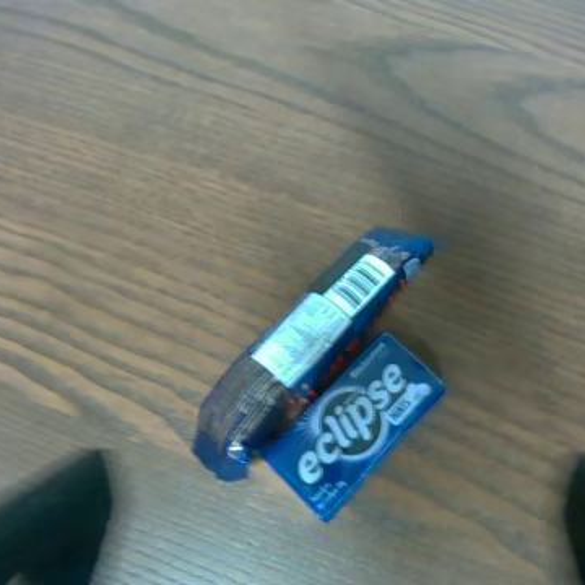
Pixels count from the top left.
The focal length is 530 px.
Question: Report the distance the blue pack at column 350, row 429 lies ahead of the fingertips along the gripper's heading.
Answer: Approximately 10.2 cm.

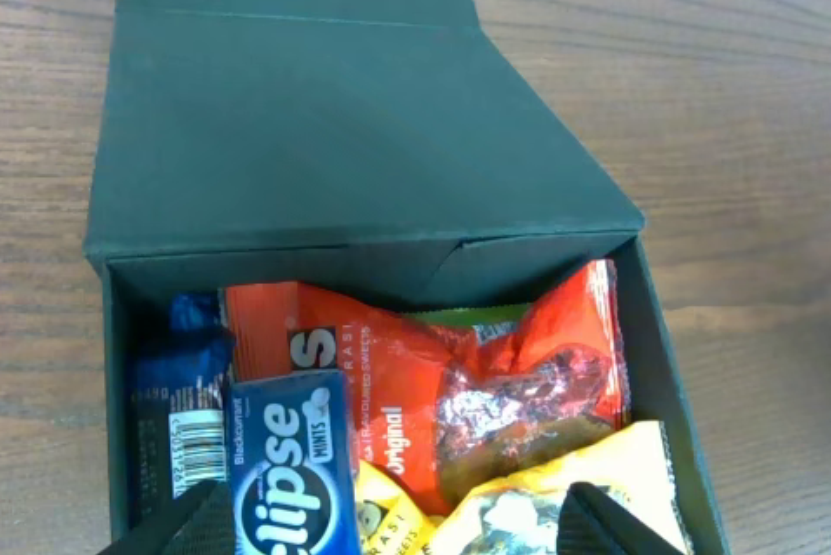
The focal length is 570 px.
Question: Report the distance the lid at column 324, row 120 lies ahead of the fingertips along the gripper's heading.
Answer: Approximately 17.2 cm.

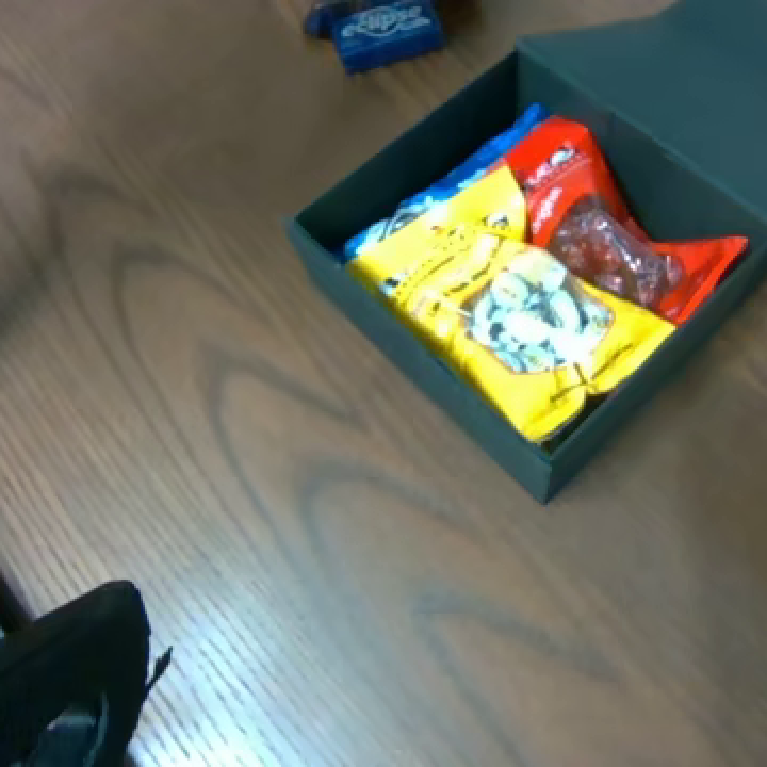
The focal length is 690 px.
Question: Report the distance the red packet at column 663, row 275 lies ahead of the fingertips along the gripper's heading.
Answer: Approximately 28.8 cm.

